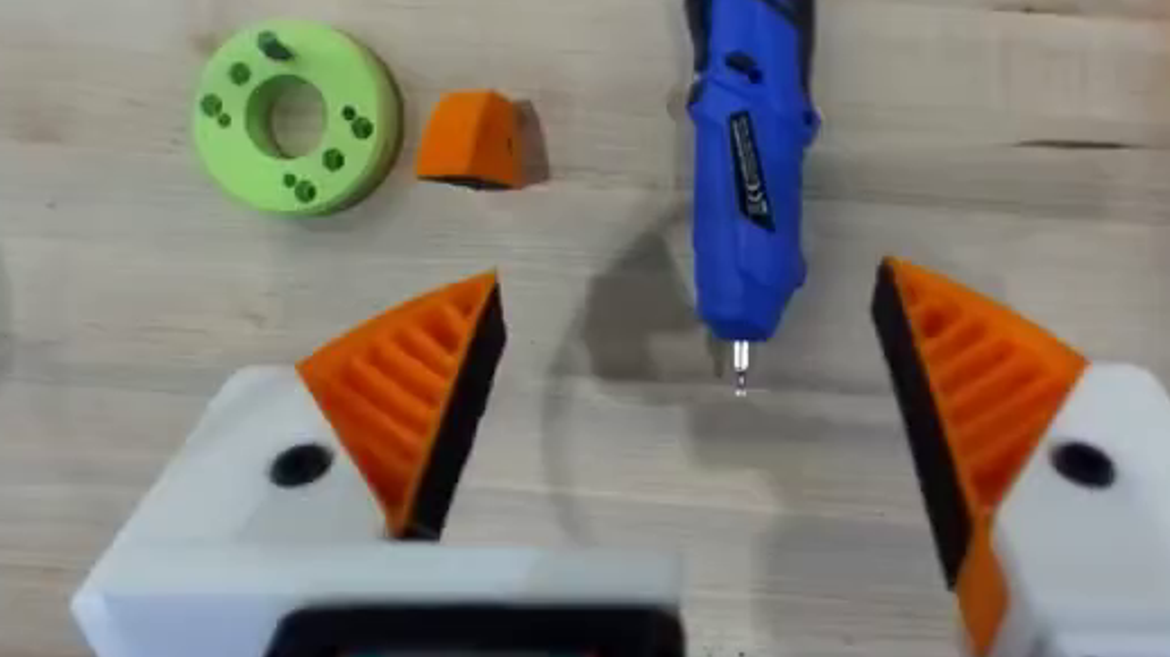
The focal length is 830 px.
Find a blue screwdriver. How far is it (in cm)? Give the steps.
Location: (751, 98)
Edges: (692, 126), (817, 123)
Size in pixels = sqrt((817 - 692)**2 + (126 - 123)**2) = 125 px
Real size ~ 5.5 cm
Depth = focal length * real size / size in pixels = 830 * 5.5 / 125 = 36.5 cm
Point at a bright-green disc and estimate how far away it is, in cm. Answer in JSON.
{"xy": [295, 118], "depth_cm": 38.9}
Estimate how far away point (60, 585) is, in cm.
39.9
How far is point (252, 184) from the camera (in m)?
0.37
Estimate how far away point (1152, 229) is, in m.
0.38
